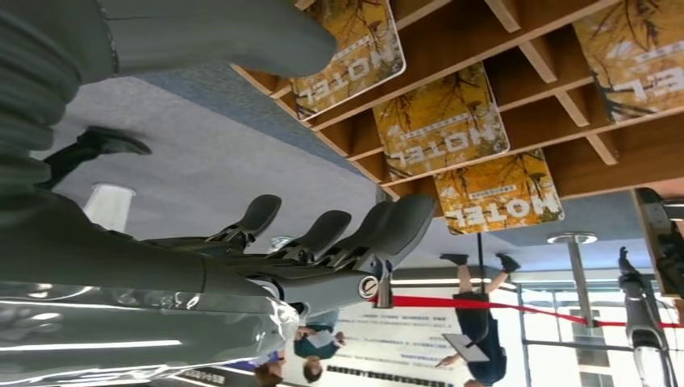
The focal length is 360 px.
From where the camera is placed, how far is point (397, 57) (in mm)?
152

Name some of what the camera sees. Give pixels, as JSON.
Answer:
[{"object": "cards", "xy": [439, 121]}]

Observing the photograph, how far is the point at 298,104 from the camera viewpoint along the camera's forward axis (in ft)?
0.60

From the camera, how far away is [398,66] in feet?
0.50
